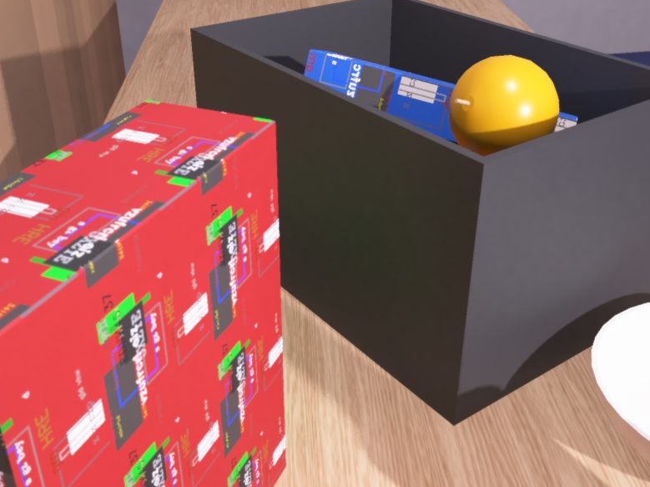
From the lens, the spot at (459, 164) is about 15 inches away.
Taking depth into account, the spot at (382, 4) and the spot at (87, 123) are 40 inches apart.
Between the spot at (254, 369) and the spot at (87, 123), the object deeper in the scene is the spot at (87, 123).
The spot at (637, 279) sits 21 inches from the camera.
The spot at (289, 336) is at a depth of 21 inches.
